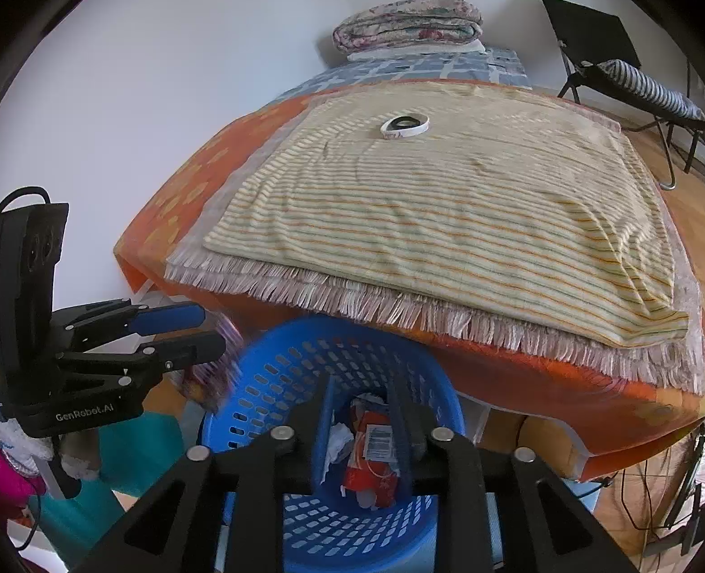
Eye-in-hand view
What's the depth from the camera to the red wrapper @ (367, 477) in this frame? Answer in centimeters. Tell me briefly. Close to 34.5cm.
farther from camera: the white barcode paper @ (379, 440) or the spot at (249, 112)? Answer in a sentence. My answer is the spot at (249, 112).
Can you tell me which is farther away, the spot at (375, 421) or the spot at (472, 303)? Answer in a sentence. I think the spot at (375, 421).
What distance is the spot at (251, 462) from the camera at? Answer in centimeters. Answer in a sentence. It's 6.0cm away.
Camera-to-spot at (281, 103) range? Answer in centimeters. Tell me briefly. Close to 72.7cm.
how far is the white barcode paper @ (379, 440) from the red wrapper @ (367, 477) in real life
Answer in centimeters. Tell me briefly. About 6.3cm, straight-line.
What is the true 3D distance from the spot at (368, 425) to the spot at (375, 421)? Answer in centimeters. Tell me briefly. Straight line: 1.4cm.
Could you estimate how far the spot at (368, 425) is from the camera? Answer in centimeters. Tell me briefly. Maybe 39.6cm.
